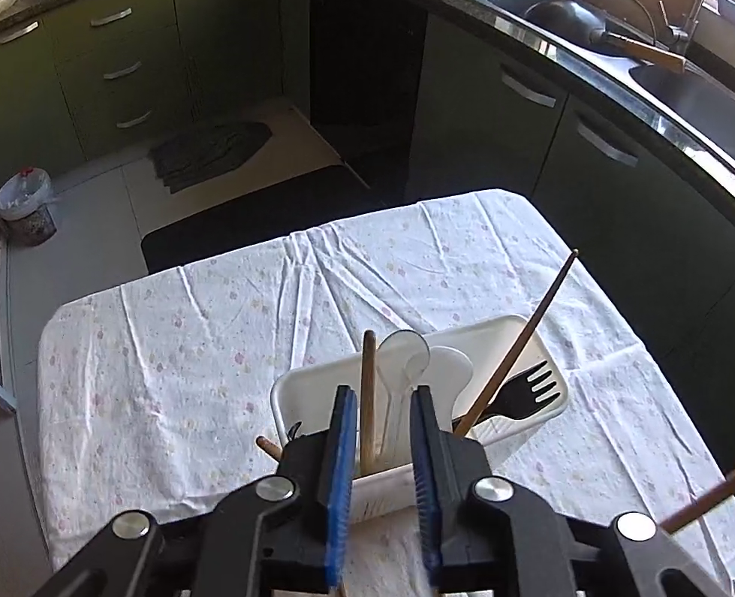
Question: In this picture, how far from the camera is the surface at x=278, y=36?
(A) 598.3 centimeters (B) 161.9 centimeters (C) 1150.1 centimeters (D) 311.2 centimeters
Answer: B

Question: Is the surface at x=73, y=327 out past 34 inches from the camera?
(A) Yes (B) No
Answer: B

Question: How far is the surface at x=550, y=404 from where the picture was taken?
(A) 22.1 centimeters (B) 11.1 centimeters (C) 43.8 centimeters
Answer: A

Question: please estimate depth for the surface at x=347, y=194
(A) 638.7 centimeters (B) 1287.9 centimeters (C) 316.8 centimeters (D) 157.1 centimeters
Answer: D

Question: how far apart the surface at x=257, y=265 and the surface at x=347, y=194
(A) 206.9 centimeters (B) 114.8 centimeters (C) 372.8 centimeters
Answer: B

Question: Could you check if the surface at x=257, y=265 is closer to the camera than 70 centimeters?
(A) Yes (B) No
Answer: A

